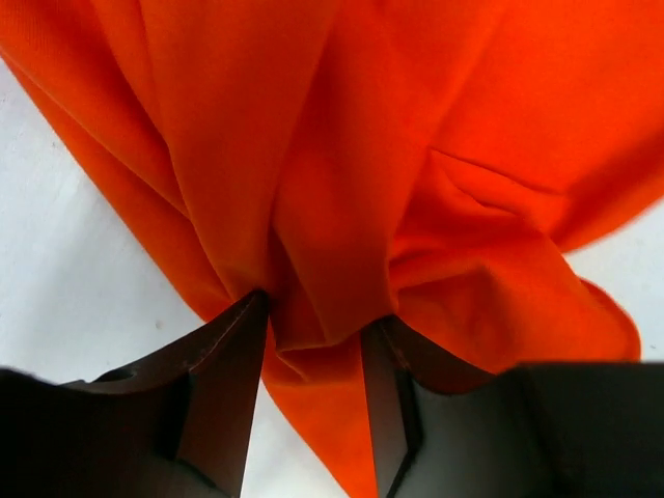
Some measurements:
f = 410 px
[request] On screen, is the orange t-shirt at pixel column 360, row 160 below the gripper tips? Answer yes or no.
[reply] No.
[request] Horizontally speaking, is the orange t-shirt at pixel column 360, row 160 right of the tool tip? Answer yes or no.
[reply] yes
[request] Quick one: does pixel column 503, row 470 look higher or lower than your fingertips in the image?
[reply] Pixel column 503, row 470 is lower in the image.
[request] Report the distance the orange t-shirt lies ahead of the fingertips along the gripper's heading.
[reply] Close to 0.8 inches.
